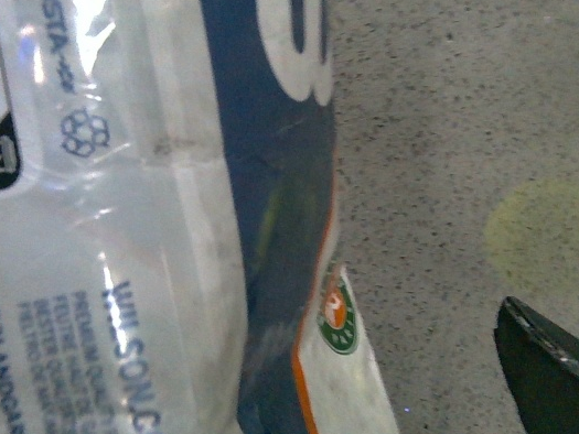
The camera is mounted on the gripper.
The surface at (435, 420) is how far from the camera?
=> 193 millimetres or so.
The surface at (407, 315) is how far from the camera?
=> 189 millimetres or so.
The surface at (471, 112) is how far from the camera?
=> 213 millimetres or so.
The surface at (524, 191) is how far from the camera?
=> 228 millimetres or so.
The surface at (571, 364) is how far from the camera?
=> 77 millimetres or so.
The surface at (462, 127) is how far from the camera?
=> 210 millimetres or so.
